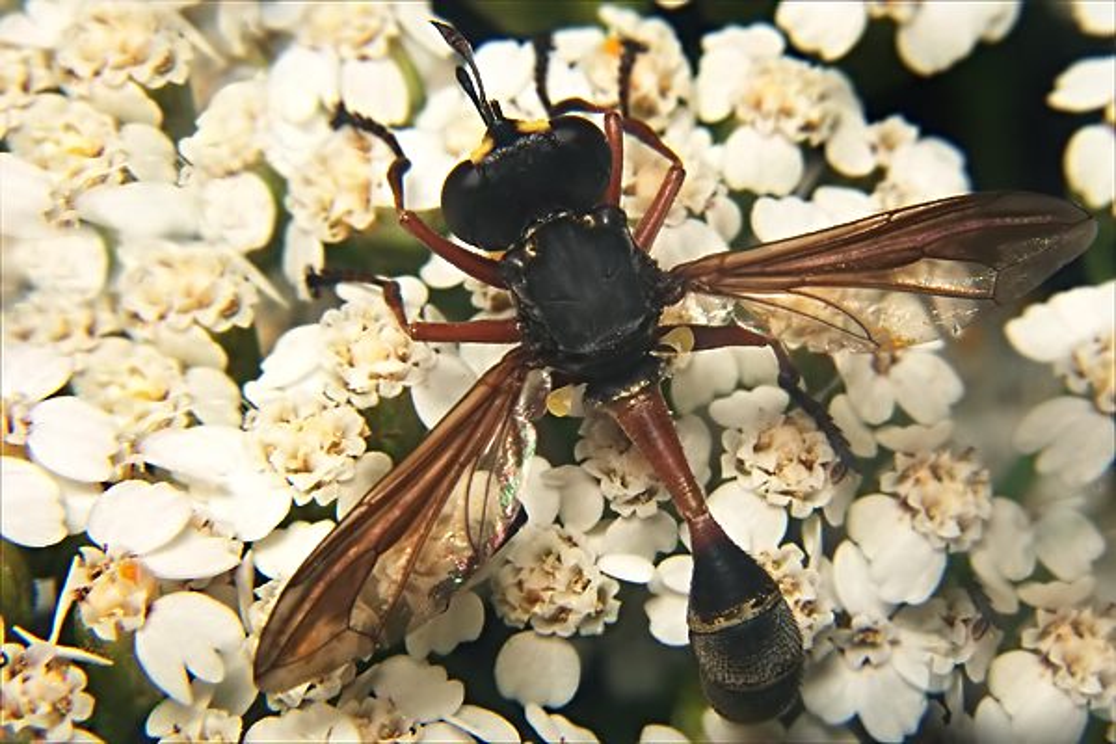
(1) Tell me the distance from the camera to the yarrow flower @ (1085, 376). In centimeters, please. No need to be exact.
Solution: Around 5cm.
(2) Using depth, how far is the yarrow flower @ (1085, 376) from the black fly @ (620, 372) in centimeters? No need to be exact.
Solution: Around 1cm.
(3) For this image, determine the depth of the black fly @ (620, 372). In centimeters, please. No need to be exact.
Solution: Around 5cm.
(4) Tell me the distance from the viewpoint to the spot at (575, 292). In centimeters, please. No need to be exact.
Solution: Around 5cm.
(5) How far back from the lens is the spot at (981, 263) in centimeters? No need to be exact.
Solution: Around 5cm.
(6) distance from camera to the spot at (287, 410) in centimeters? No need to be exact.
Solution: Around 5cm.
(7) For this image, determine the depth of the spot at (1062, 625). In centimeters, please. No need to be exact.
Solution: Around 5cm.
